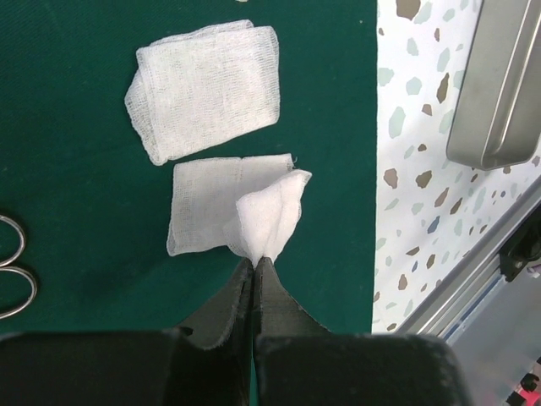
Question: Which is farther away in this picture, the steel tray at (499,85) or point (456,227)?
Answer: point (456,227)

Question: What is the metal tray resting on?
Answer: The metal tray is on a white surface with a speckled, terrazzo-like pattern.

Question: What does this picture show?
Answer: A dark gripper is pinching a piece of white gauze on a green surface, with more gauze, a pair of metal loop handles and a metal tray nearby.

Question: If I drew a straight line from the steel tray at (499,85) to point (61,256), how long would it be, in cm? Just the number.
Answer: 28.4

